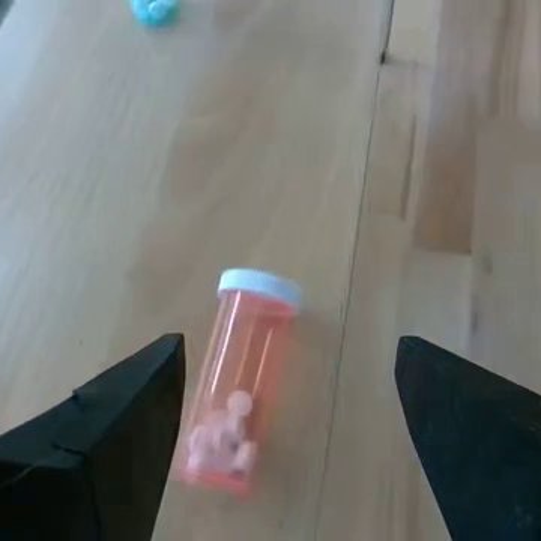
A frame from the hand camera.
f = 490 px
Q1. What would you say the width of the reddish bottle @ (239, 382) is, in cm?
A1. About 2.5 cm.

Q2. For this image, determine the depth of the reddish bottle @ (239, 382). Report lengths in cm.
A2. About 16.1 cm.

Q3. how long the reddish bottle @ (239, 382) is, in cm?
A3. About 7.1 cm.

